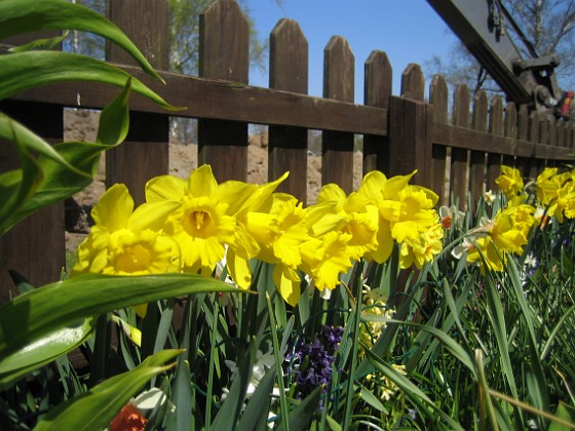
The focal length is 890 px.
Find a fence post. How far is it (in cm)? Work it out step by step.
Position in the image: (289, 81)
Opposite edges: (286, 20), (289, 192)
Apparent size = sqrt((289 - 286)**2 + (192 - 20)**2) = 172 px
Real size ~ 37.5 cm
Depth = focal length * real size / apparent size = 890 * 37.5 / 172 = 194.0 cm
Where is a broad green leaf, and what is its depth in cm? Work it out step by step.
Position in the image: (115, 119)
Opposite edges: (106, 144), (129, 79)
Apparent size = sqrt((129 - 106)**2 + (144 - 79)**2) = 69 px
Real size ~ 6.2 cm
Depth = focal length * real size / apparent size = 890 * 6.2 / 69 = 80.0 cm
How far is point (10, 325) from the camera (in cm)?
76.9
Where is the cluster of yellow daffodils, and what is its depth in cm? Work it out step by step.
Position in the image: (261, 230)
Opposite edges: (85, 239), (439, 224)
Apparent size = sqrt((439 - 85)**2 + (239 - 224)**2) = 354 px
Real size ~ 39.5 cm
Depth = focal length * real size / apparent size = 890 * 39.5 / 354 = 99.3 cm
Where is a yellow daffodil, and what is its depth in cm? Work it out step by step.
Position in the image: (127, 238)
Opposite edges: (86, 238), (177, 243)
Apparent size = sqrt((177 - 86)**2 + (243 - 238)**2) = 91 px
Real size ~ 8.7 cm
Depth = focal length * real size / apparent size = 890 * 8.7 / 91 = 85.1 cm
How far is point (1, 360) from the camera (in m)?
0.777
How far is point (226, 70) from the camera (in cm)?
172.7
